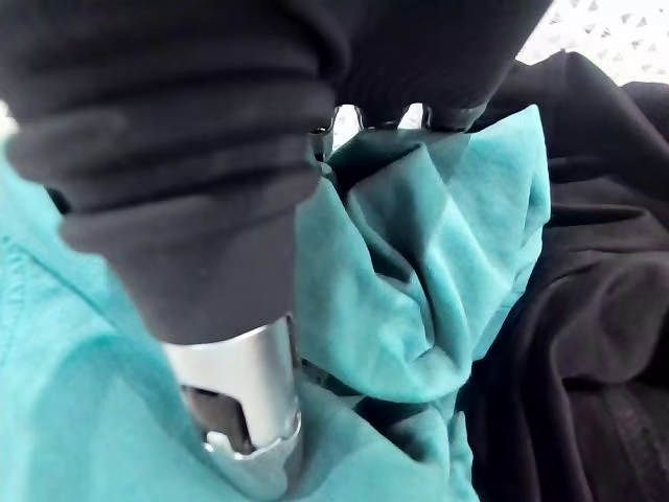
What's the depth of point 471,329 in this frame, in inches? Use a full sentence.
The camera sees point 471,329 at a depth of 3.8 inches.

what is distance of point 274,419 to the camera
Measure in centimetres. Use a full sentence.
In this image, the depth of point 274,419 is roughly 6.8 centimetres.

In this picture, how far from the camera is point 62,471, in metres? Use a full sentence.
Point 62,471 appears at a camera distance of 0.086 metres.

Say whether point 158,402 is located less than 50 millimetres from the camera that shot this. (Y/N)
N

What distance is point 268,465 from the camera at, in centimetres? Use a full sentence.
Looking through the camera, point 268,465 is about 7.3 centimetres away.

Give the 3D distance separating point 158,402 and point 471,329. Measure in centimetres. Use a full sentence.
The vector from point 158,402 to point 471,329 has a length of 9.5 centimetres.

